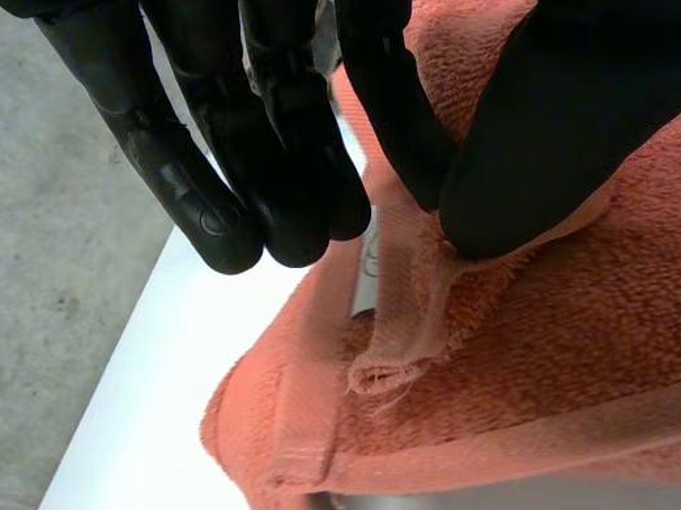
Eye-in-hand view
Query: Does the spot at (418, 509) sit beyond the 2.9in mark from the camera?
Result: Yes.
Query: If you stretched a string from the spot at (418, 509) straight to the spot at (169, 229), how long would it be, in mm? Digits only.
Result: 606
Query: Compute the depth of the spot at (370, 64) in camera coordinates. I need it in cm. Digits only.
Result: 13.6
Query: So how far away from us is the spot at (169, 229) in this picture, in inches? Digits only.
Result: 27.9
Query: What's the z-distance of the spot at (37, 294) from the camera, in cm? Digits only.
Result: 58.7
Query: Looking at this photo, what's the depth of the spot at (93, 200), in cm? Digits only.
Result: 65.4
